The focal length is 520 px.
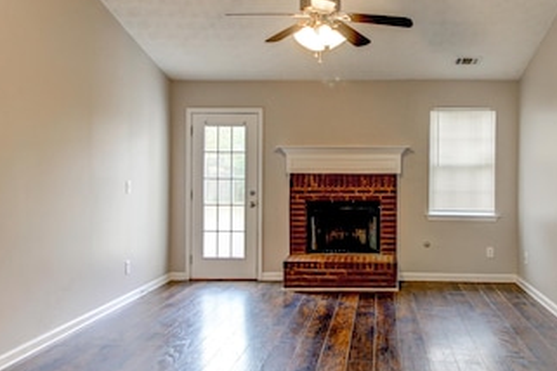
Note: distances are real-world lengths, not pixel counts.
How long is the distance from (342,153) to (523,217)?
2.21 meters

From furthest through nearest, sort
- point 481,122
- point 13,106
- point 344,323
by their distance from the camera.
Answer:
point 481,122
point 344,323
point 13,106

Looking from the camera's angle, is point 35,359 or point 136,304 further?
point 136,304

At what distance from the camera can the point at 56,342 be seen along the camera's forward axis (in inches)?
172

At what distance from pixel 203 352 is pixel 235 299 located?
165cm

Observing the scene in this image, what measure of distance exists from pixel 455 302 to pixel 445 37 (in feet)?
8.89

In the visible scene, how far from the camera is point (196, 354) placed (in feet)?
13.2

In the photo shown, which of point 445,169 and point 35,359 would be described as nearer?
point 35,359

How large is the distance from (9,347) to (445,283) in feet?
14.3

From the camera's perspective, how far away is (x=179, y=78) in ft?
21.5

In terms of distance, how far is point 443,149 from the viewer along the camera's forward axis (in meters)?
6.19

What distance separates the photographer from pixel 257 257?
654cm

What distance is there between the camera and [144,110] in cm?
592

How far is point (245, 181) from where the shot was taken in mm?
6527

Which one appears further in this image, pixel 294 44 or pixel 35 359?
pixel 294 44

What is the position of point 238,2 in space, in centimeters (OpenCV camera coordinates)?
(-35, -171, 484)

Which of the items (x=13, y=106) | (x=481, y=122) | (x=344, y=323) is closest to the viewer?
(x=13, y=106)

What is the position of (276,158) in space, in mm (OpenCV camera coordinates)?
(6, -343, 6469)

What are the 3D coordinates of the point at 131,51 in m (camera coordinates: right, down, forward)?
(-1.49, -1.40, 5.57)

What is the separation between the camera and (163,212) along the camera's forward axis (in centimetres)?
649

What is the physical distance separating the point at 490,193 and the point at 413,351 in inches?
114

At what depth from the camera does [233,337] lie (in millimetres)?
4424

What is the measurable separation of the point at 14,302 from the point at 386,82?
4.33 m
